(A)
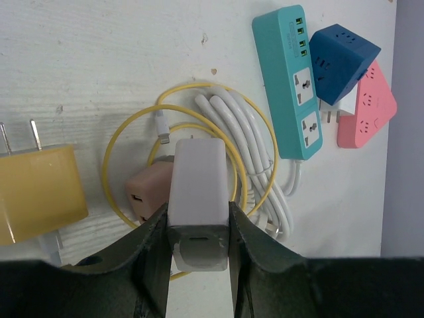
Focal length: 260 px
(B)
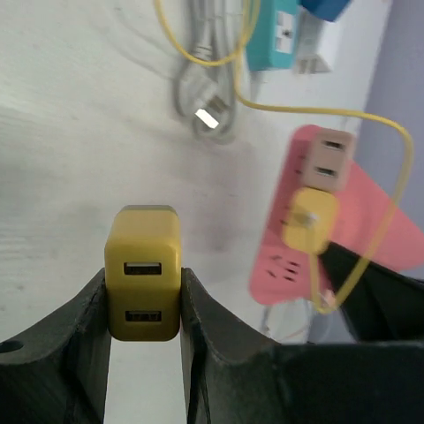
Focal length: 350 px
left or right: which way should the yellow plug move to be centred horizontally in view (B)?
Right
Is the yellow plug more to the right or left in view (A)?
Left
